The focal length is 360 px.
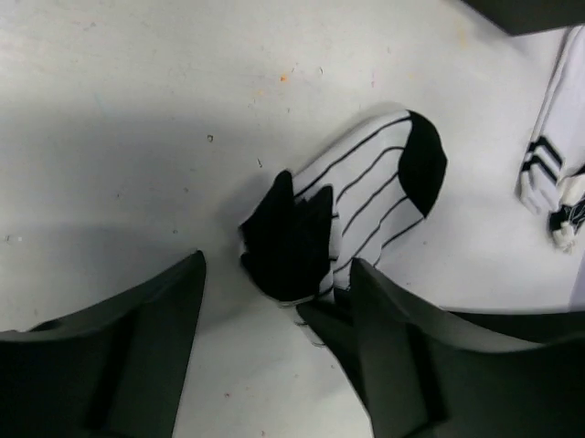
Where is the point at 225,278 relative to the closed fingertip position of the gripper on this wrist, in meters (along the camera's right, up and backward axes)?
(-0.024, -0.009, -0.014)

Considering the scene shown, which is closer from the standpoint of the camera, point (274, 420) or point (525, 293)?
point (274, 420)

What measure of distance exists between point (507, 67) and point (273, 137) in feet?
0.710

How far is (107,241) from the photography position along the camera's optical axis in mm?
130

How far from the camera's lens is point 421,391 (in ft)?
0.198

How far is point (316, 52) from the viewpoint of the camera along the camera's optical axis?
0.539 ft

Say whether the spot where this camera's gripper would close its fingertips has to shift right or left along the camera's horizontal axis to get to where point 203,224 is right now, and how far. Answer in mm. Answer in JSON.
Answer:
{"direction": "left", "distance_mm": 31}

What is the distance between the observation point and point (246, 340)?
179 millimetres

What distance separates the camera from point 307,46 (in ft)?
0.527

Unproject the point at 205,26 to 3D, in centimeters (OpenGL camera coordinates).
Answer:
(-3.2, 7.3, -13.2)

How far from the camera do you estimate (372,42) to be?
0.600 ft

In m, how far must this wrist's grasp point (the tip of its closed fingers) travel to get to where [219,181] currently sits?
0.042

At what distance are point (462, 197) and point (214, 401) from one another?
222 millimetres

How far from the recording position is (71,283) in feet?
0.412

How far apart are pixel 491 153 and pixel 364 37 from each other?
166 mm

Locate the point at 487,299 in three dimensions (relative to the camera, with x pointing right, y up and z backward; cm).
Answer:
(19.1, -7.6, -34.5)

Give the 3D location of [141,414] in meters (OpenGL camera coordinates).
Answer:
(-0.035, -0.045, -0.082)

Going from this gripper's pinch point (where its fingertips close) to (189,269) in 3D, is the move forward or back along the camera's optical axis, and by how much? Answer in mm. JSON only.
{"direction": "back", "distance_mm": 28}

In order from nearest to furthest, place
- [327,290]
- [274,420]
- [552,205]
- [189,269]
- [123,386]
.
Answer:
[123,386]
[189,269]
[327,290]
[274,420]
[552,205]

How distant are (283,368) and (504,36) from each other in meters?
0.273

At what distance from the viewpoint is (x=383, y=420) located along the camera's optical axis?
3.36 inches

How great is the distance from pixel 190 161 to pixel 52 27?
0.193 feet

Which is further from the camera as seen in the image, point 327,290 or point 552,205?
point 552,205

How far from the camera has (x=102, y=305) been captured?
0.092 metres

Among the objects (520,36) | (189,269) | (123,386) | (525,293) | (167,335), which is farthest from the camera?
(525,293)

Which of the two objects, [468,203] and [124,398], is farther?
[468,203]

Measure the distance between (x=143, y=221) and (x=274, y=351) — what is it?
0.335ft
